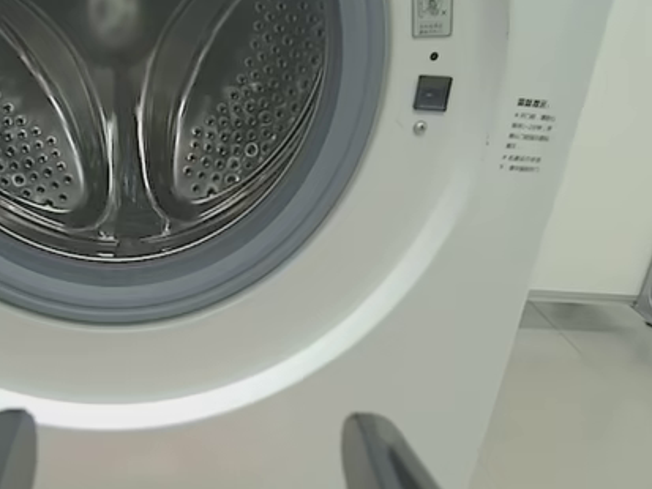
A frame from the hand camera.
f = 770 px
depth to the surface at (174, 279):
503 millimetres
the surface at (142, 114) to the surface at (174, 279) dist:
338 millimetres
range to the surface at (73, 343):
502 millimetres
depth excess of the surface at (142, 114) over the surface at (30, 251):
289 millimetres
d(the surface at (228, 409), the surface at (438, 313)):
158 millimetres
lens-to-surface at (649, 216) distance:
1277 millimetres
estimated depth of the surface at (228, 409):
527 millimetres
